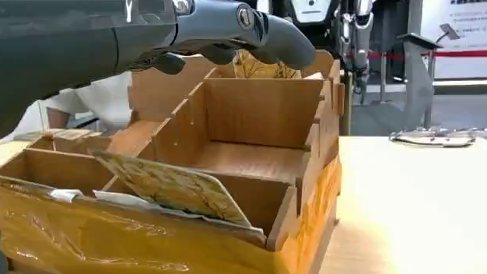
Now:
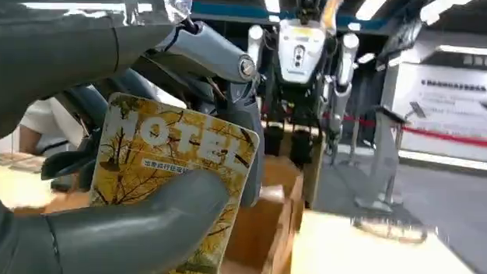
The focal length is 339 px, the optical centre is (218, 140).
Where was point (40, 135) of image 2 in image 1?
[68, 115]
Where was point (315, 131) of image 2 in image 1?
[340, 71]
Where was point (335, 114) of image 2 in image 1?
[359, 49]
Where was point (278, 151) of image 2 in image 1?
hidden
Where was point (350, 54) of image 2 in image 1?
out of view
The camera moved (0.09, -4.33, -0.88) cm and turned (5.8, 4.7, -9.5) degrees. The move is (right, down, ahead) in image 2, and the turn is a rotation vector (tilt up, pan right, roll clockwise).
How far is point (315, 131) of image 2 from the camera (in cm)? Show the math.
Same point in image 1: (340, 71)
Lens distortion: small
With the camera's turn undone = (340, 71) rotated by (-5.8, -4.7, 9.5) degrees = (315, 125)
Disparity in y = 125 - 131 = -6 px, too small to triangulate
Depth ≈ 229.9 cm
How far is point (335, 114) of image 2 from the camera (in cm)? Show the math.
Same point in image 1: (359, 49)
Lens distortion: small
With the camera's turn undone = (359, 49) rotated by (-5.8, -4.7, 9.5) degrees = (335, 108)
Disparity in y = 108 - 114 = -6 px, too small to triangulate
Depth ≈ 207.9 cm
